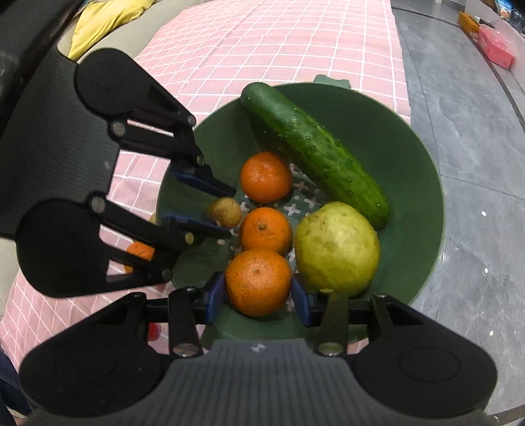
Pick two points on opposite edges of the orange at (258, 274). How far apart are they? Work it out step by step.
Physical size: about 4.2 cm
Opposite edges: (258, 248), (258, 317)
Size in pixels = 317 - 248 = 69 px
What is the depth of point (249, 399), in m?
0.039
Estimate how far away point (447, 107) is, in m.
0.696
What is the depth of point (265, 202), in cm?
22.3
